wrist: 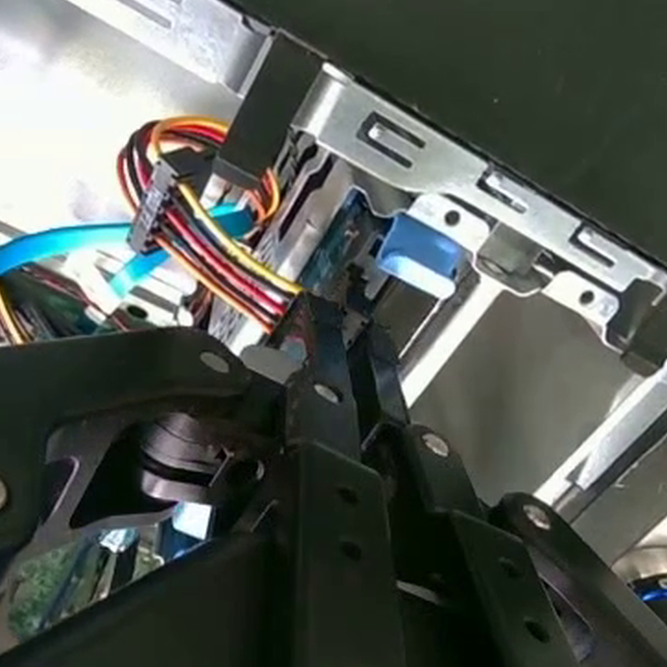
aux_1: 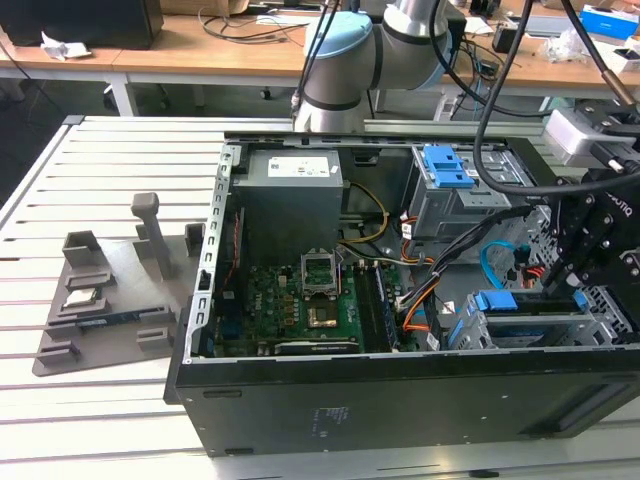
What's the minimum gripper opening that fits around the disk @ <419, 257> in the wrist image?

1.2 centimetres.

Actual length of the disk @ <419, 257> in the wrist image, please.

1.7 centimetres.

